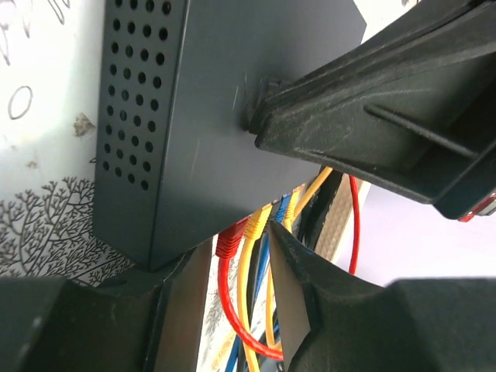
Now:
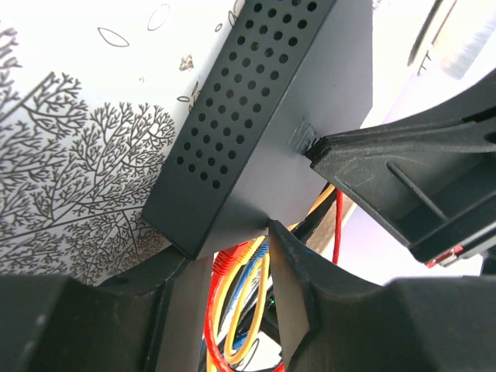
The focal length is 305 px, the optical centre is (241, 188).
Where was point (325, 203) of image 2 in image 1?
[334, 180]
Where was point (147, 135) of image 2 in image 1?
[69, 207]
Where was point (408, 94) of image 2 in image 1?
hidden
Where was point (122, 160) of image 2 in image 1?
[49, 240]
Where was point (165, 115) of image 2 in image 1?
[82, 181]
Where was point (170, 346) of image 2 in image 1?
on the gripper
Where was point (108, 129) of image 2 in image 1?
[14, 222]
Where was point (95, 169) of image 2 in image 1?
[19, 259]
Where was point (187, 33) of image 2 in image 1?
[68, 101]
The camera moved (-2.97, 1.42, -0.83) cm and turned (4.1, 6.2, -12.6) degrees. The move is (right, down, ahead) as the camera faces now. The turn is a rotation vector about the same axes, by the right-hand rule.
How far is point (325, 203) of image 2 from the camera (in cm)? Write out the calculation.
Same point in image 1: (334, 180)
Lens distortion: small
With the camera's turn undone = (334, 180) rotated by (-4.1, -6.2, 12.6) degrees = (297, 218)
Parallax in x = 297 - 325 = -28 px
Pixels from centre = 297 - 241 = 56 px
Depth = (focal length * move right - pixels from centre * move ahead) / parallax = (305 * (-2.97) - 56 * (-0.83)) / (-28) = (-905.85 - (-46.48)) / (-28) = -859.37 / (-28) = 30.7 cm
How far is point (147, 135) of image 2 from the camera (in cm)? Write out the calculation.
Same point in image 1: (69, 207)
Lens distortion: small
With the camera's turn undone = (69, 207) rotated by (-4.1, -6.2, 12.6) degrees = (20, 186)
Parallax in x = 20 - 147 = -127 px
Pixels from centre = 20 - 241 = -221 px
Depth = (focal length * move right - pixels from centre * move ahead) / parallax = (305 * (-2.97) - (-221) * (-0.83)) / (-127) = (-905.85 - 183.43) / (-127) = -1089.28 / (-127) = 8.6 cm
